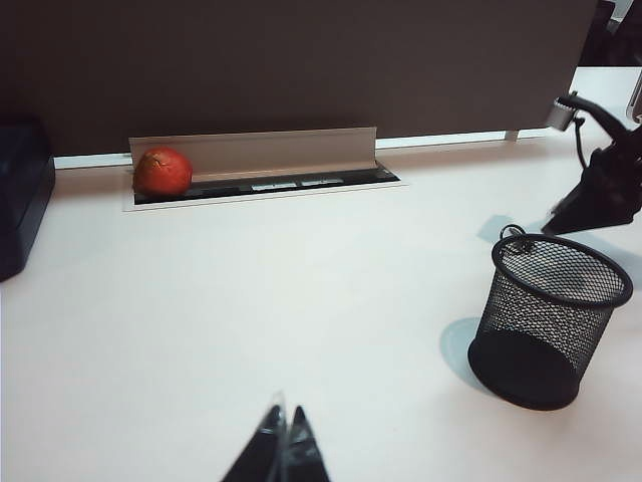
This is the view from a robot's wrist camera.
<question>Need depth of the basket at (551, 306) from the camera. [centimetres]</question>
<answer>Approximately 28.4 cm.</answer>
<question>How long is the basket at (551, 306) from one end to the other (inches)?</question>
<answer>Estimated 5.0 in.</answer>
